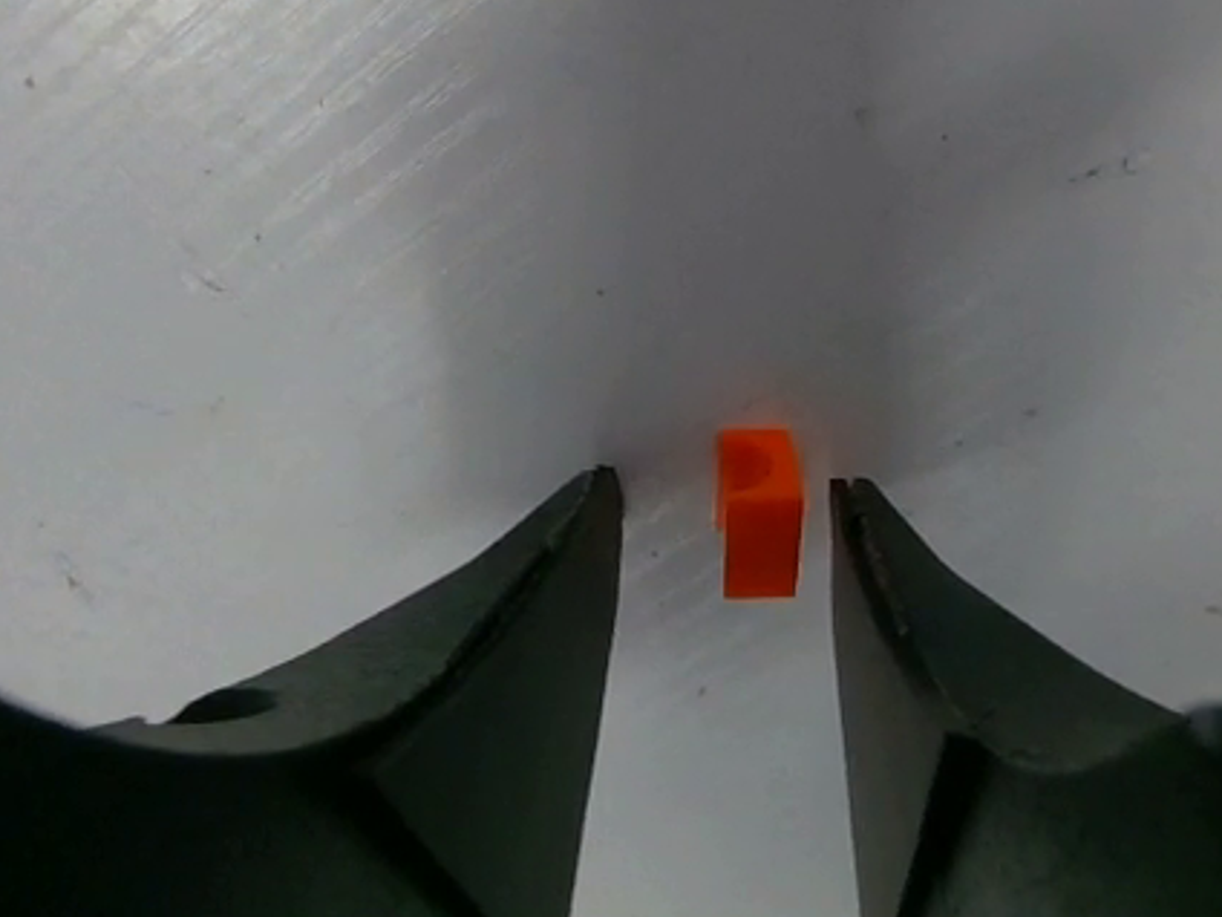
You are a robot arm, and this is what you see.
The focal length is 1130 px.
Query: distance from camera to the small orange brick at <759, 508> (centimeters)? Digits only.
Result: 13.7
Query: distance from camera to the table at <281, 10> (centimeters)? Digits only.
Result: 11.7
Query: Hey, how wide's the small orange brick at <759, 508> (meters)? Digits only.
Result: 0.010
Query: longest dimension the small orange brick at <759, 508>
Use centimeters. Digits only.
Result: 2.2
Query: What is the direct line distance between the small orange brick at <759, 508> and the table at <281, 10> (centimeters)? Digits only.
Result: 7.7
